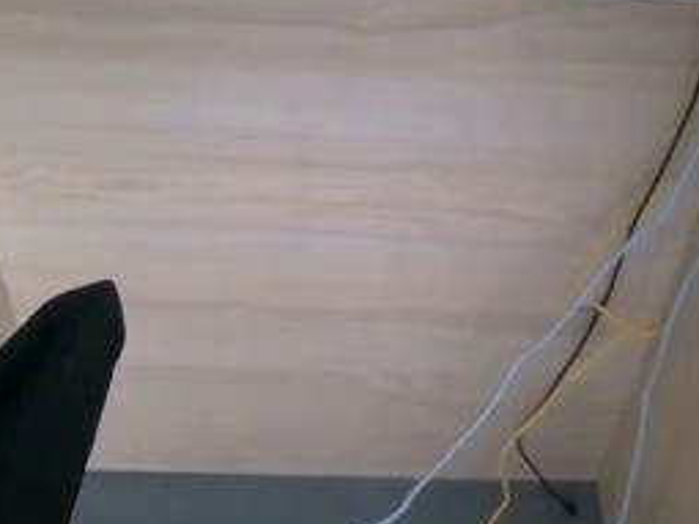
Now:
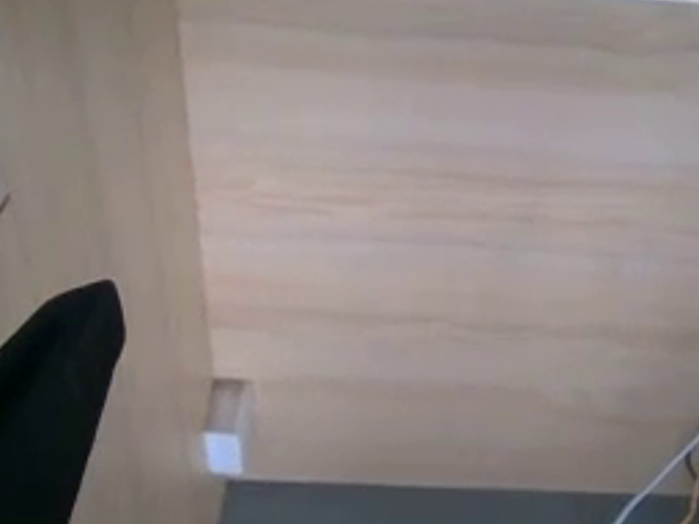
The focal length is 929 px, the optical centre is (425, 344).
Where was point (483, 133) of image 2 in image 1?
[241, 114]
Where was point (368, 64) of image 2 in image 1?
[110, 47]
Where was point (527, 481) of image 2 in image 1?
[368, 467]
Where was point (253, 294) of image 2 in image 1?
[50, 279]
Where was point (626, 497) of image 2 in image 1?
[469, 483]
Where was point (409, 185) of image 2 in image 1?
[180, 167]
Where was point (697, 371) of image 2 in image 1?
[513, 354]
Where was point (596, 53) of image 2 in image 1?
[334, 32]
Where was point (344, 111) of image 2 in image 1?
[97, 94]
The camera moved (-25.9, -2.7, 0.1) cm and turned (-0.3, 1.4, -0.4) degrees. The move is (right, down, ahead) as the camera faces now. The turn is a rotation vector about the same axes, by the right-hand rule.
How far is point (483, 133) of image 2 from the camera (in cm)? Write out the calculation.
In image 1: (241, 114)
Lens distortion: small
Corrected for the turn = (241, 114) rotated by (0.3, -1.4, 0.4) degrees = (219, 106)
Disparity in x = 219 - 483 = -264 px
Pixels from centre = 219 - 425 = -206 px
Depth = (focal length * move right - pixels from centre * move ahead) / disparity = (929 * (-25.9) - (-206) * 0.1) / (-264) = (-24061.1 - (-20.6)) / (-264) = -24040.5 / (-264) = 91.1 cm
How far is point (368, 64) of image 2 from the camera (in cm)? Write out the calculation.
In image 1: (110, 47)
Lens distortion: small
Corrected for the turn = (110, 47) rotated by (0.3, -1.4, 0.4) degrees = (86, 37)
Disparity in x = 86 - 368 = -282 px
Pixels from centre = 86 - 425 = -339 px
Depth = (focal length * move right - pixels from centre * move ahead) / disparity = (929 * (-25.9) - (-339) * 0.1) / (-282) = (-24061.1 - (-33.9)) / (-282) = -24027.2 / (-282) = 85.2 cm
